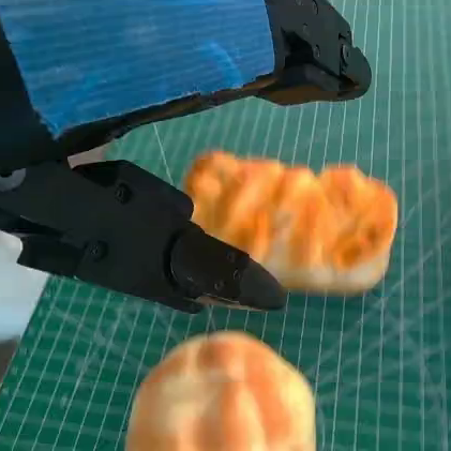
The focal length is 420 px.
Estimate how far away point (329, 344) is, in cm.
20.7
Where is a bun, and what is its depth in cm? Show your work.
Position in the image: (223, 392)
Endpoints: (137, 391), (311, 391)
Size in pixels = 311 - 137 = 174 px
Actual size ≈ 6.8 cm
Depth = focal length * actual size / size in pixels = 420 * 6.8 / 174 = 16.4 cm
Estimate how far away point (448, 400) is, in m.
0.191
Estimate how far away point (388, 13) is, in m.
0.336
